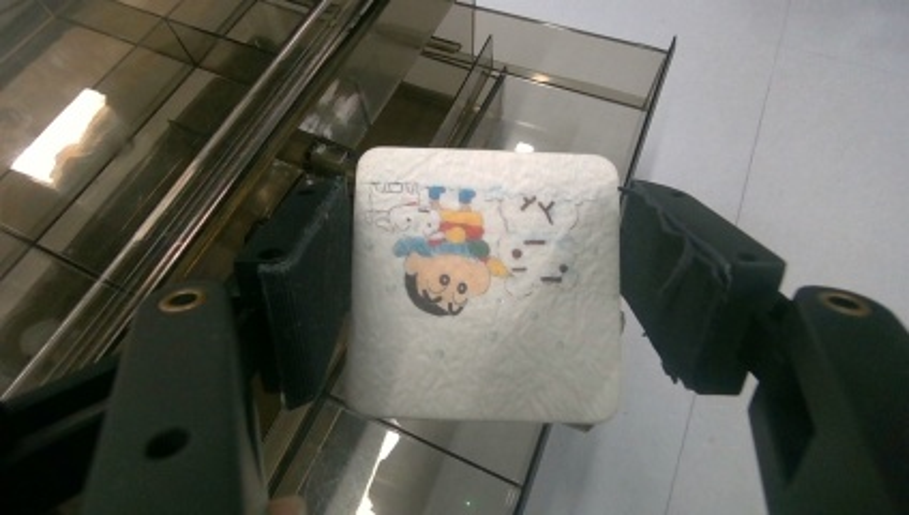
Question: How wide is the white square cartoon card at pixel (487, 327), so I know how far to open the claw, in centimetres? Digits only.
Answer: 5.1

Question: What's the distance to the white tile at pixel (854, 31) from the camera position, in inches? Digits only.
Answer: 9.6

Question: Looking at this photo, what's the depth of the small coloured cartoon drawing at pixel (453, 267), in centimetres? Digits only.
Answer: 8.9

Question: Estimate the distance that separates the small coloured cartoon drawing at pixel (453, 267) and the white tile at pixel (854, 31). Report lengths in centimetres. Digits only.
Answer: 28.9

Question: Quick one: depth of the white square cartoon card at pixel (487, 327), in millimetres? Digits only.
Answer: 87

